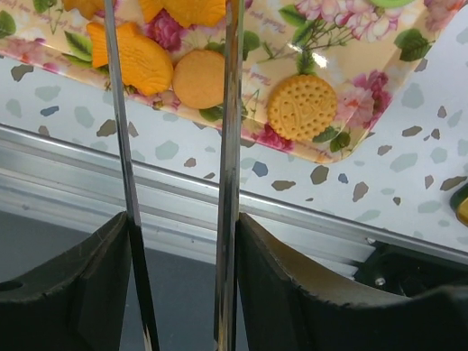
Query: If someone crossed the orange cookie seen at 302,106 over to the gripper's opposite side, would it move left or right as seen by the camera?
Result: left
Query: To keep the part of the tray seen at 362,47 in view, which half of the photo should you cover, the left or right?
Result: left
